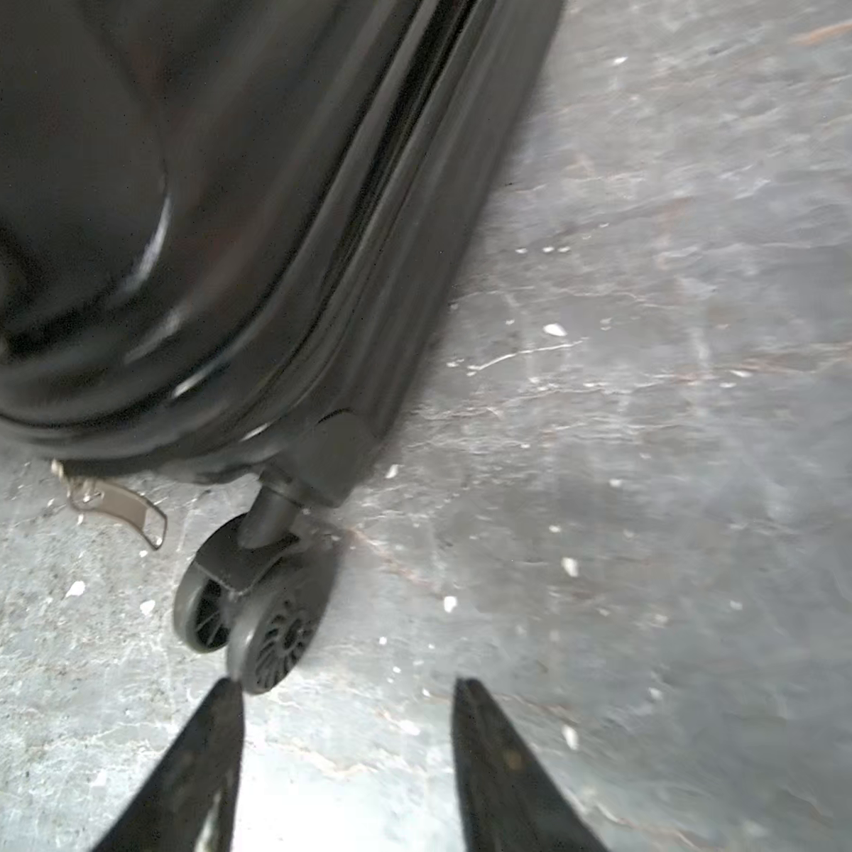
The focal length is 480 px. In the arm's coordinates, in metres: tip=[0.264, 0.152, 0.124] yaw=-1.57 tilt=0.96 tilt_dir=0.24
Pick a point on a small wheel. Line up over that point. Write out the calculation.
Small wheel: pixel (201, 619)
Going straight down, the gripper lands at: (447, 690)
Gap right in the picture ≈ -0.079 m
Gap up in the picture ≈ 0.020 m
Picture right, in the arm's axes = (cos(yaw), sin(yaw)) = (cos(-1.57), sin(-1.57)) = (0.001, -1.000)
Picture up, in the arm's axes = (-sin(yaw), cos(yaw)) = (1.000, 0.001)
Move = gap right × picture right + gap up × picture up = -0.079 × (0.001, -1.000) + 0.020 × (1.000, 0.001) = (0.020, 0.079) m
Goal = tip + move = (0.264, 0.152) + (0.020, 0.079) = (0.284, 0.231) m
Distance to move = √(0.020² + 0.079²) = 0.081 m
Lined up before moving (within 0.02 m)? 0.081 ≥ 0.02, so no
